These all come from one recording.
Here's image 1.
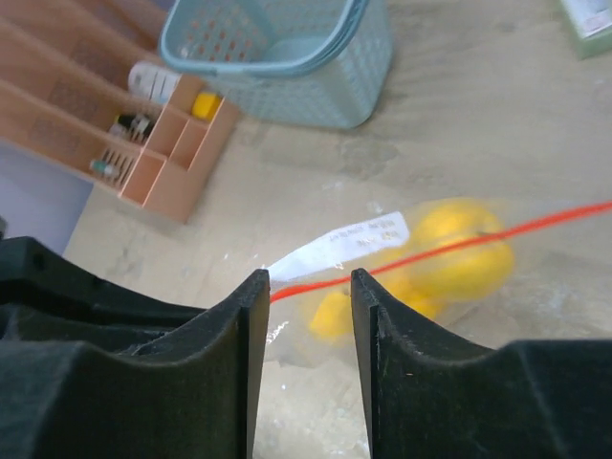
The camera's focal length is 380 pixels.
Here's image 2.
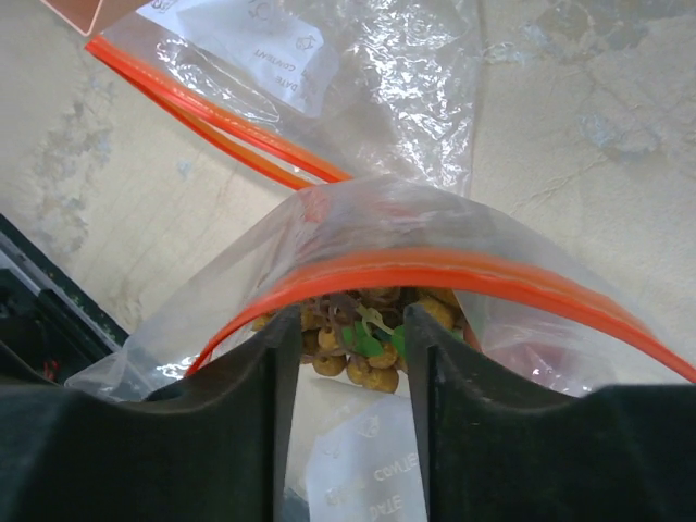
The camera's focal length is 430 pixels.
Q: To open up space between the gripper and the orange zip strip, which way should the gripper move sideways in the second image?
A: right
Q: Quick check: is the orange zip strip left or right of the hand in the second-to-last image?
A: right
